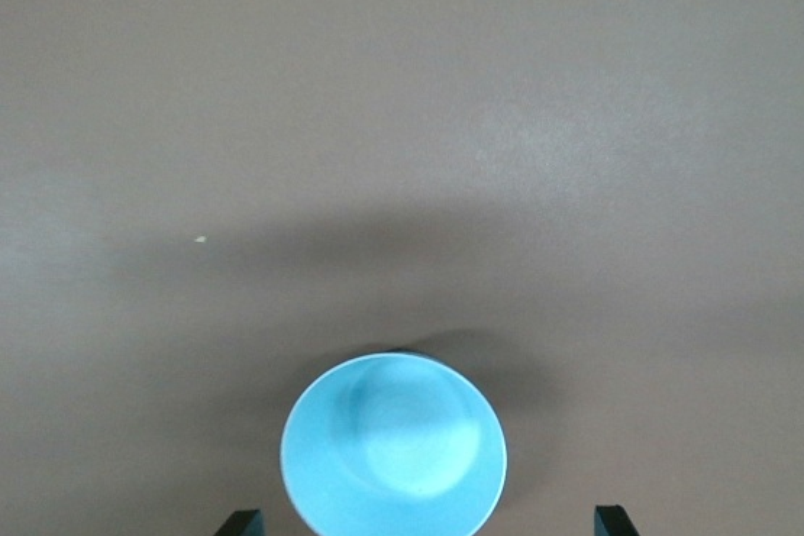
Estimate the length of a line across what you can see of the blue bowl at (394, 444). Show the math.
Physical size ≈ 11.9 cm
Opposite edges: (318, 534), (469, 382)
Size in pixels = √((469 − 318)² + (534 − 382)²) = 214 px
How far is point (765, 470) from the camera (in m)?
0.35
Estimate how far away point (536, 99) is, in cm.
30.9
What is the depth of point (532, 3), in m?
0.30
